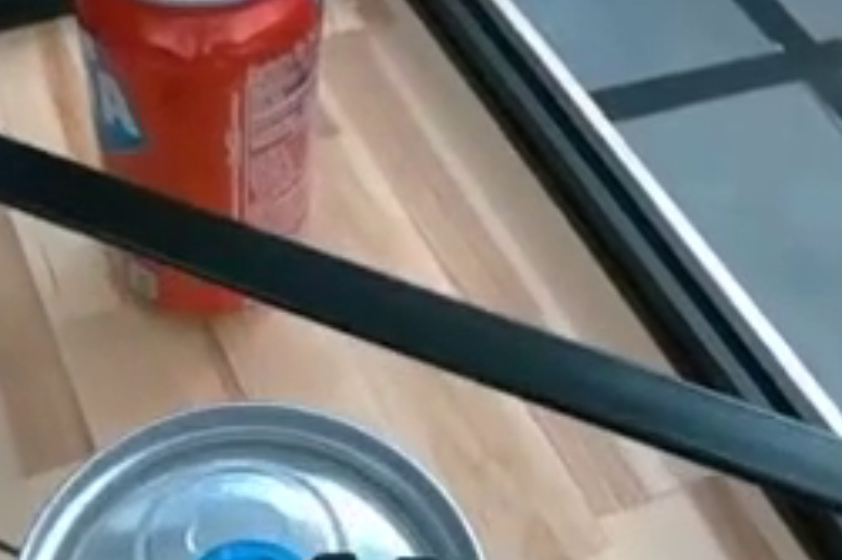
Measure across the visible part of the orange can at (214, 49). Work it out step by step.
Real size ≈ 6.1 cm
Edges: (81, 40), (316, 57)
Size in the image = √((316 - 81)² + (57 - 40)²) = 236 px
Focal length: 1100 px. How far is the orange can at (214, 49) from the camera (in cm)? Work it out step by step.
Depth = focal length × real size / size in the image = 1100 × 6.1 / 236 = 28.4 cm
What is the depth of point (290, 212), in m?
0.336
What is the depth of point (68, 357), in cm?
35.4
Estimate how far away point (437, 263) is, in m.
0.381
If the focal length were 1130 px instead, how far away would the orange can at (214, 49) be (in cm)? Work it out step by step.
Depth = focal length × real size / size in the image = 1130 × 6.1 / 236 = 29.2 cm
